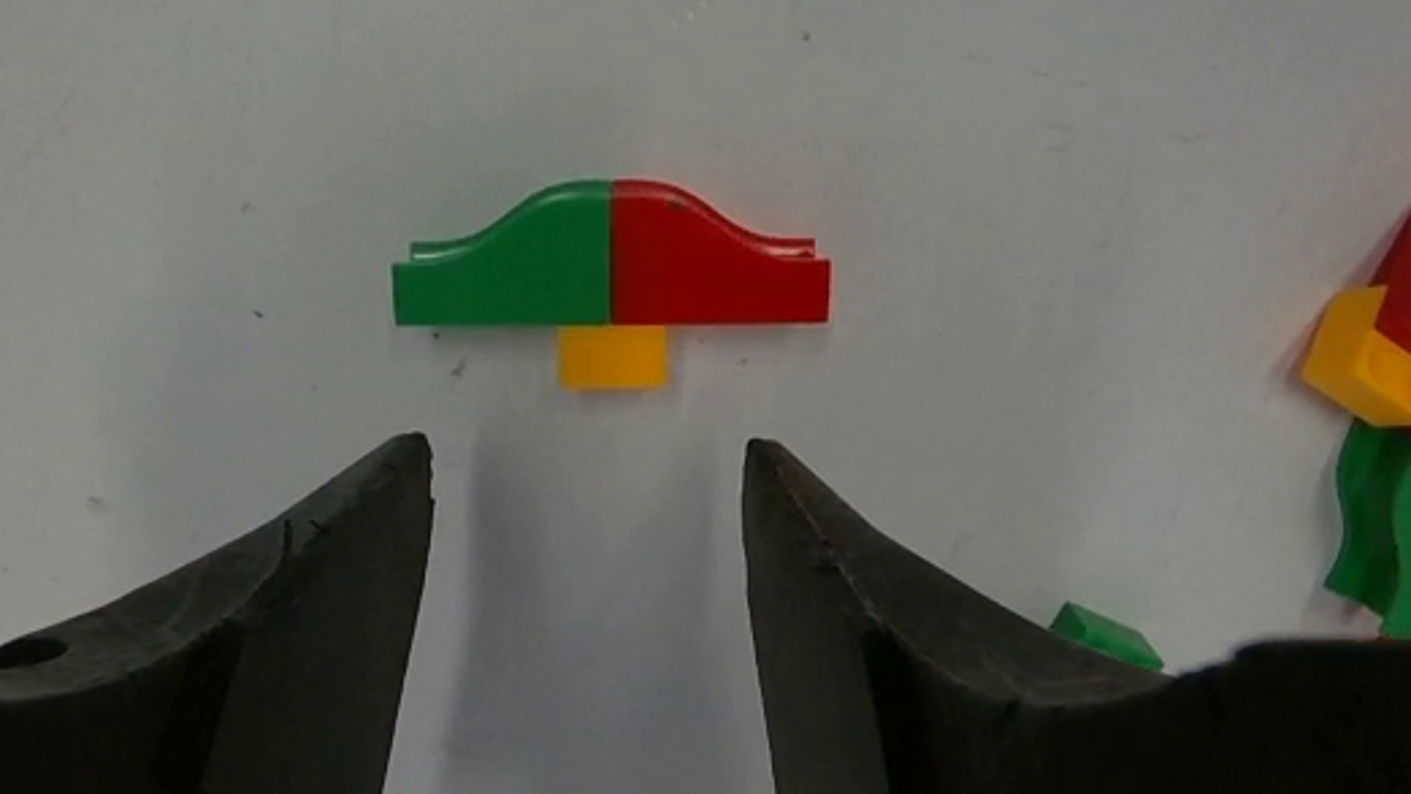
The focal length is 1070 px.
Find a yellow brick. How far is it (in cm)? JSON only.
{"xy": [1352, 364], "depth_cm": 15.8}
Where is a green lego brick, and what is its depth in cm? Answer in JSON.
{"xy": [534, 269], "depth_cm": 15.3}
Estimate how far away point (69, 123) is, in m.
0.16
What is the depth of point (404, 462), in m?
0.13
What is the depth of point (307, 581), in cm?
9.4
